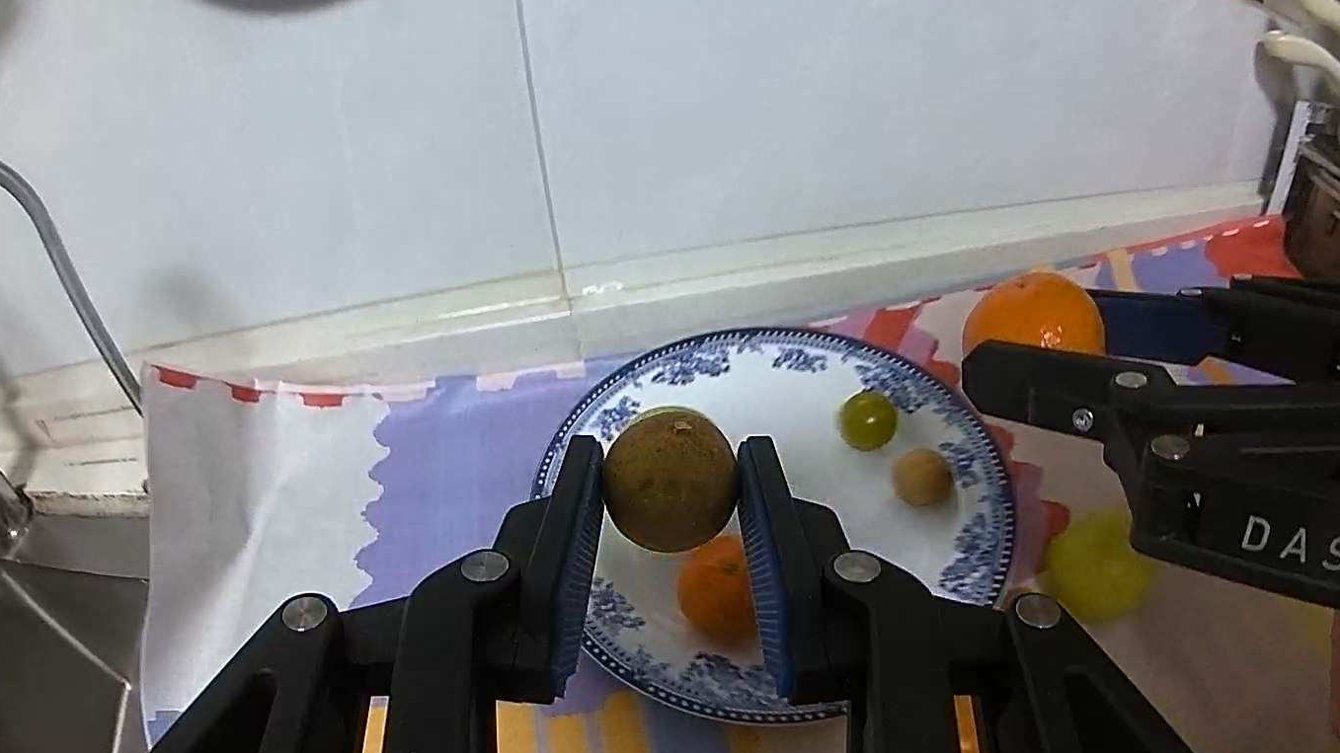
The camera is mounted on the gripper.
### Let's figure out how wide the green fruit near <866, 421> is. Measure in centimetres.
Measured across, the green fruit near <866, 421> comes to 2.8 centimetres.

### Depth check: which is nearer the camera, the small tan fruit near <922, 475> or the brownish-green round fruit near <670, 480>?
Of the brownish-green round fruit near <670, 480> and the small tan fruit near <922, 475>, the one nearer the lens is the brownish-green round fruit.

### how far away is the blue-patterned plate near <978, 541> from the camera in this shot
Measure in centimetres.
The z-distance from the camera to the blue-patterned plate near <978, 541> is 22.0 centimetres.

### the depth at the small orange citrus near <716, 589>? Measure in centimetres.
The z-distance from the camera to the small orange citrus near <716, 589> is 19.6 centimetres.

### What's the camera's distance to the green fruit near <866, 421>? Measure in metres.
From where the picture was taken, the green fruit near <866, 421> is about 0.272 metres away.

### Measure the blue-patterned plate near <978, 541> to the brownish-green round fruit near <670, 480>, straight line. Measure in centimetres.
Between the blue-patterned plate near <978, 541> and the brownish-green round fruit near <670, 480>, the distance is 18.5 centimetres.

